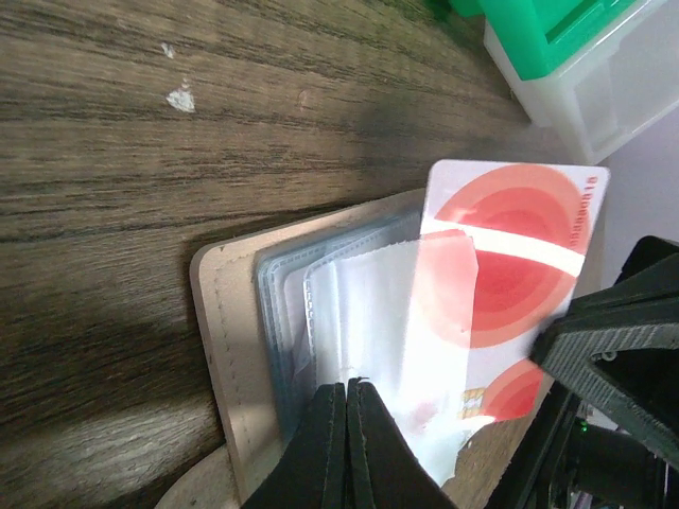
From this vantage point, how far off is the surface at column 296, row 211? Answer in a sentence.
The scene depth at the surface at column 296, row 211 is 3.8 inches.
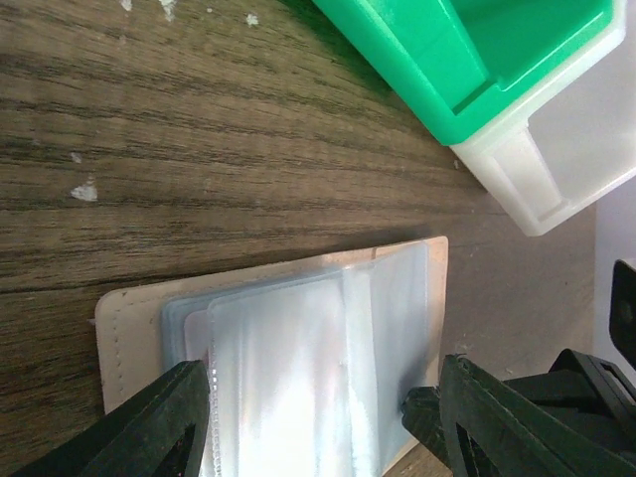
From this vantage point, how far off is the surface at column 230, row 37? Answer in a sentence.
The scene depth at the surface at column 230, row 37 is 4.6 inches.
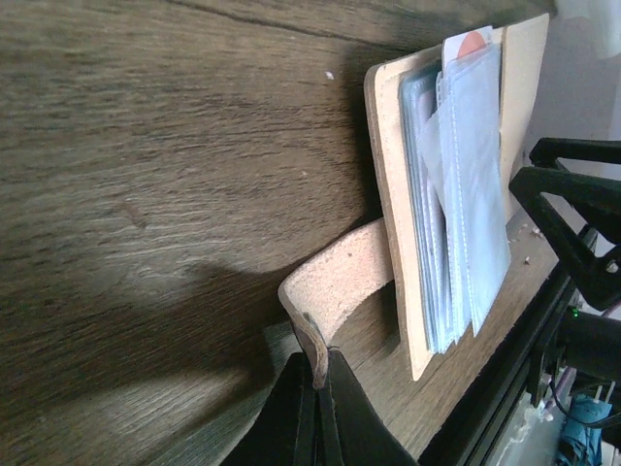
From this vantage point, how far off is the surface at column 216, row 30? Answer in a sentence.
The scene depth at the surface at column 216, row 30 is 2.7 inches.
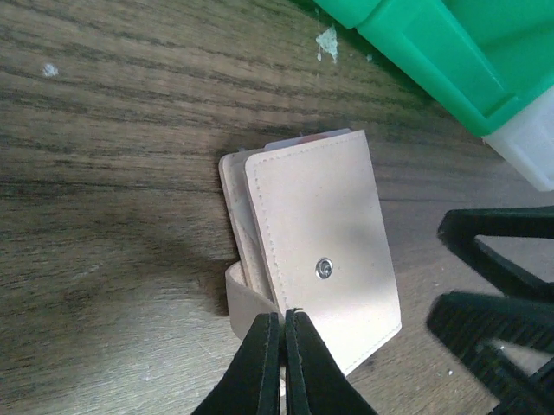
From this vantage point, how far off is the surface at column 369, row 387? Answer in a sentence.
The scene depth at the surface at column 369, row 387 is 7.4 inches.
